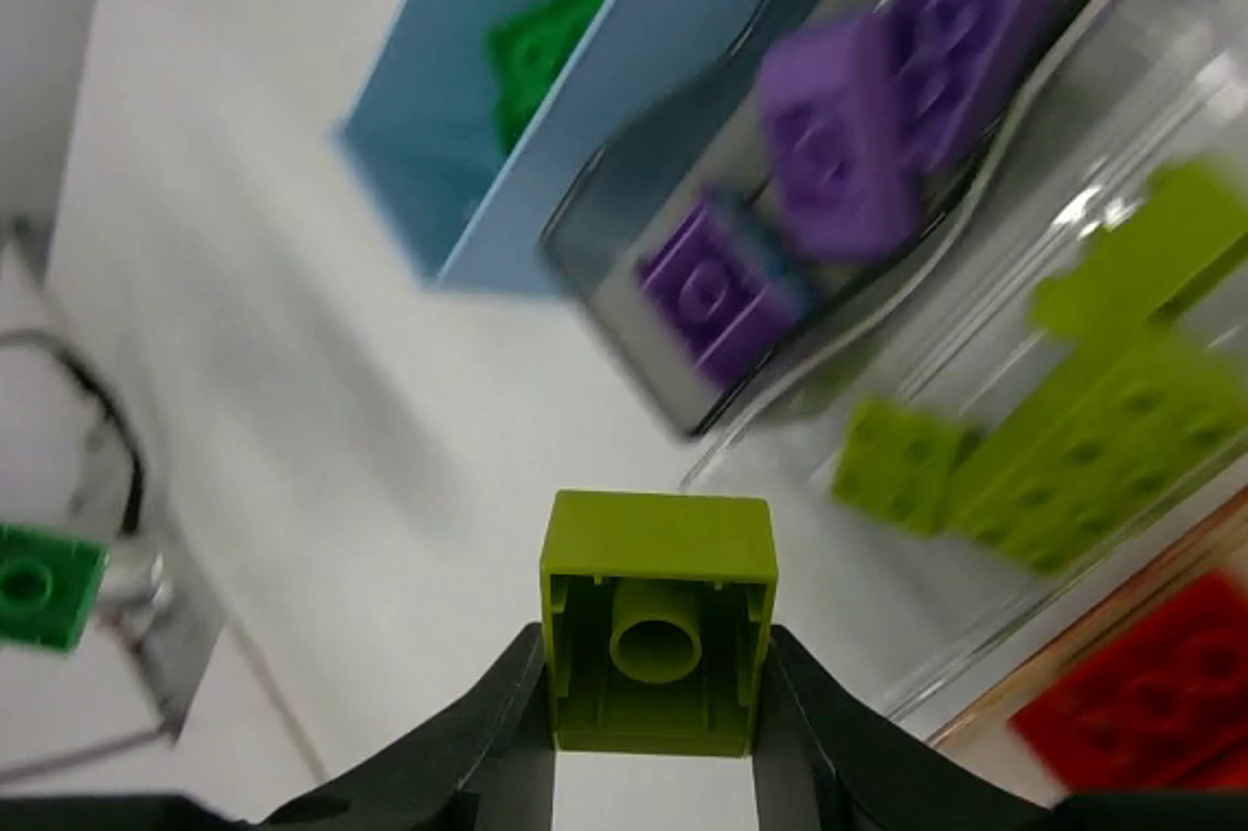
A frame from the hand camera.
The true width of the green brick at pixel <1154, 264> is 0.025 meters.
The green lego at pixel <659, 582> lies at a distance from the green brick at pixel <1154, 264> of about 0.136 meters.
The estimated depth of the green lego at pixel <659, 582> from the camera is 0.122 meters.
